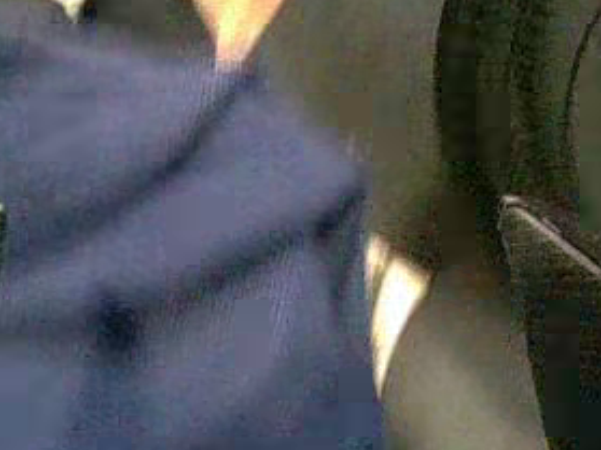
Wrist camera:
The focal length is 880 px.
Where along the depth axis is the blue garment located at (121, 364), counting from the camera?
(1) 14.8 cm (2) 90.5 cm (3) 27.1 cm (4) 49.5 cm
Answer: 1
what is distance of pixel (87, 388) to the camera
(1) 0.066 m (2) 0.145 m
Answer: 2
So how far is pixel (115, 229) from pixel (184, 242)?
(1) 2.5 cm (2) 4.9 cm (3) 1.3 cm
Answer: 3
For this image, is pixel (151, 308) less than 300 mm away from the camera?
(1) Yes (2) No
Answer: 1
